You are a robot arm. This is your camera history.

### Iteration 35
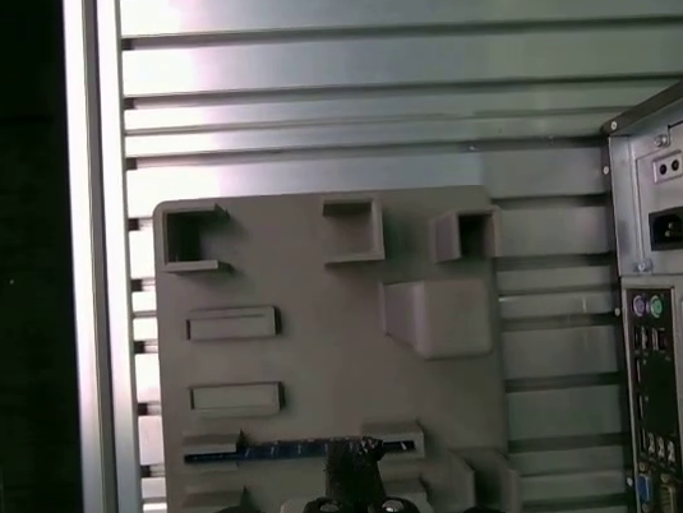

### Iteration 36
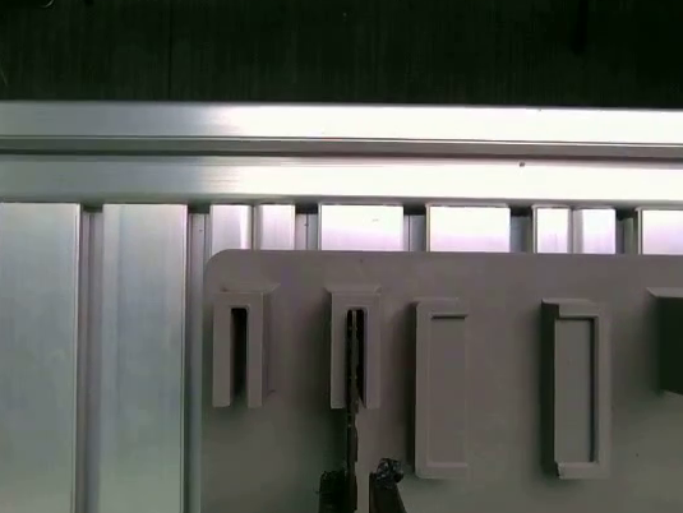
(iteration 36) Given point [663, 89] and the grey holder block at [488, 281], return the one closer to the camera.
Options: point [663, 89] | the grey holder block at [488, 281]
the grey holder block at [488, 281]

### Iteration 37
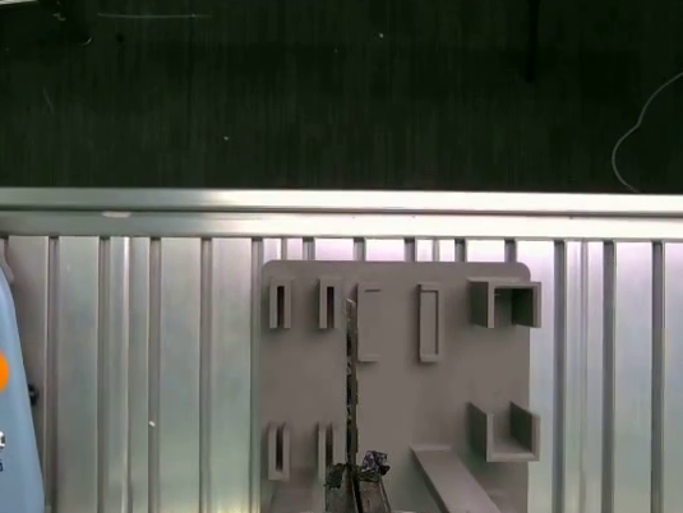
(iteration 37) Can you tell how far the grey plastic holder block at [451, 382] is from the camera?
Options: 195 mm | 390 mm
390 mm

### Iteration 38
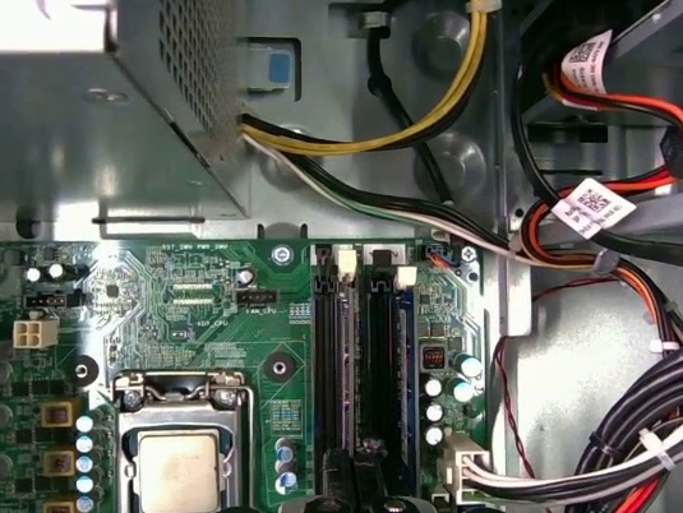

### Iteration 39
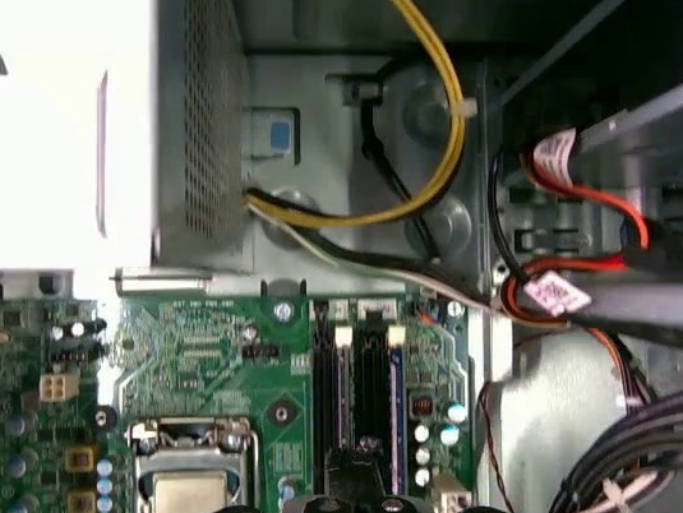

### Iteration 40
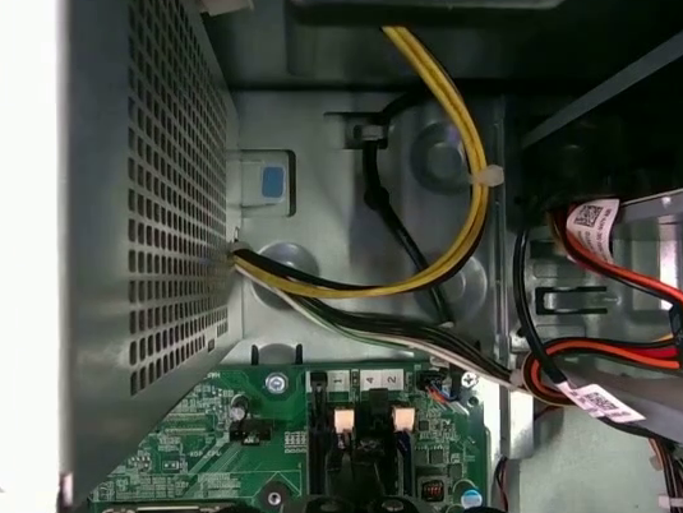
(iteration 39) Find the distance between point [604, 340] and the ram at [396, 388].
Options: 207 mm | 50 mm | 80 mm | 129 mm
80 mm
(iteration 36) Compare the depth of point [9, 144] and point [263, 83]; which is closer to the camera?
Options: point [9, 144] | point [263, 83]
point [9, 144]
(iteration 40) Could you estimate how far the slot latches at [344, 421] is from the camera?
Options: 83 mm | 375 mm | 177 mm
177 mm
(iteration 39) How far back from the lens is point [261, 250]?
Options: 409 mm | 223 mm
223 mm
